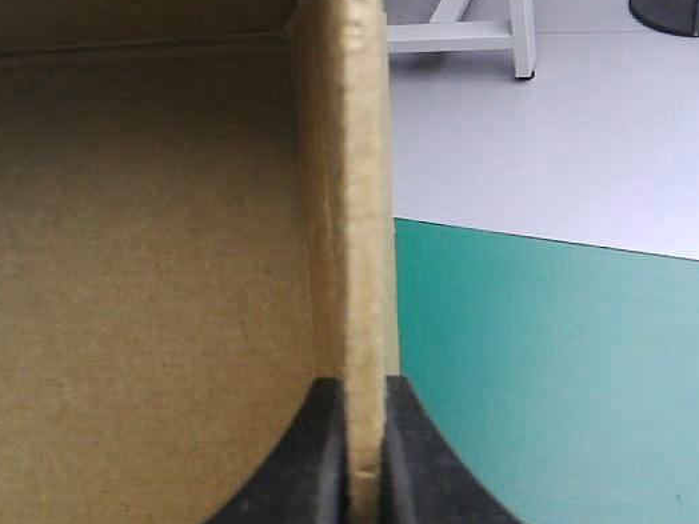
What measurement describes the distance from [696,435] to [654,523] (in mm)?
79

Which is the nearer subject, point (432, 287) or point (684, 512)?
point (684, 512)

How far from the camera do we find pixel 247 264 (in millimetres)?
211

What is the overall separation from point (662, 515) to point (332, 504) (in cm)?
46.6

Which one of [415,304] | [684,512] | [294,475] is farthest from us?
[415,304]

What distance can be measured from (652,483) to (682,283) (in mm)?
199

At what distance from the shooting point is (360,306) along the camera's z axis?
99 millimetres

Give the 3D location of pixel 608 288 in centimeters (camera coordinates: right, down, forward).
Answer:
(24.0, 2.5, 61.2)

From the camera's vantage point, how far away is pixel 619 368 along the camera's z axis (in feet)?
1.816

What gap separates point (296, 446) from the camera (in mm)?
92

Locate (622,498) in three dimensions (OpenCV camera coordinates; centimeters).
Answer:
(19.7, 17.0, 48.1)

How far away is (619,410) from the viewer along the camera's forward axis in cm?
52.8

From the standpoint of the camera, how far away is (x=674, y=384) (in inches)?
20.92

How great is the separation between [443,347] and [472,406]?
0.067 meters

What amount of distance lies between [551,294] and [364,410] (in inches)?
21.91

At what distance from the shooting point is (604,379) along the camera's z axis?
550mm

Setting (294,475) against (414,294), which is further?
(414,294)

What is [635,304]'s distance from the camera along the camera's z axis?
594mm

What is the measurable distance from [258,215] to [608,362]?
1.446 ft

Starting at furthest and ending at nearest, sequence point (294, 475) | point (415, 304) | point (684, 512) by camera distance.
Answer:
point (415, 304), point (684, 512), point (294, 475)

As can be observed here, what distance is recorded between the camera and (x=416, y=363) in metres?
0.603

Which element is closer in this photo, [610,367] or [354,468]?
[354,468]

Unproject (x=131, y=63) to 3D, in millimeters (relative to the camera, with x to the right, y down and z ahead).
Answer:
(-69, -63, 208)
